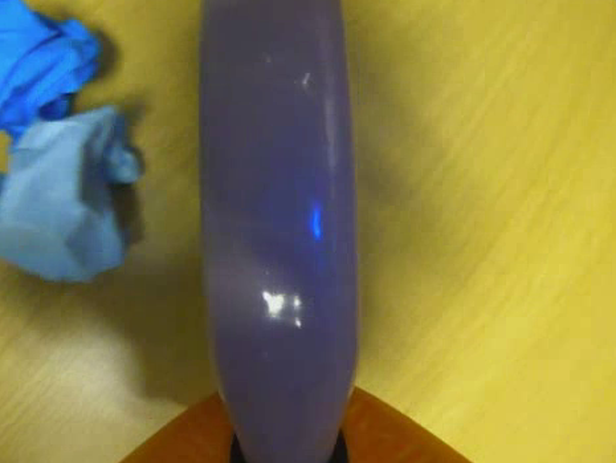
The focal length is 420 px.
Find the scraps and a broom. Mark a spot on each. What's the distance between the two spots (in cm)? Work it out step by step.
Scraps: at (37, 141), depth ≈ 9.5 cm
Broom: at (280, 187), depth ≈ 9.3 cm
Difference in the image plane ≈ 6.4 cm
Depth difference = 9.5 − 9.3 = 0.2 cm
Distance = √(difference in the image plane² + depth difference²) = √(6.4² + 0.2²) = 6.4 cm
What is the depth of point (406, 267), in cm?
13.8
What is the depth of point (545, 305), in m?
0.152
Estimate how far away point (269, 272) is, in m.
0.093
